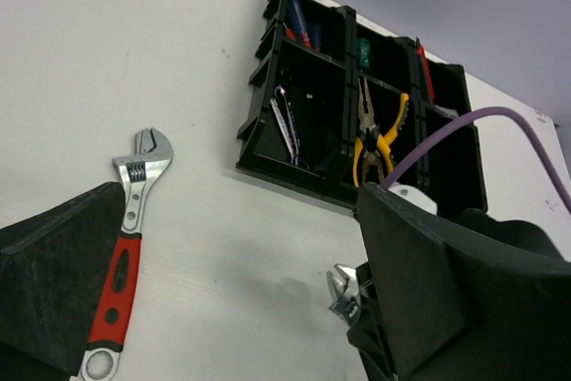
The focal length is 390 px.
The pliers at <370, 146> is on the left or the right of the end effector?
Hmm, right.
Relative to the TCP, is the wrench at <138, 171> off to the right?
no
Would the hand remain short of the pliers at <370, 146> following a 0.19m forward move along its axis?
yes
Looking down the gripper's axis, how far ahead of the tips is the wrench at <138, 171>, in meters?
Approximately 0.164m.
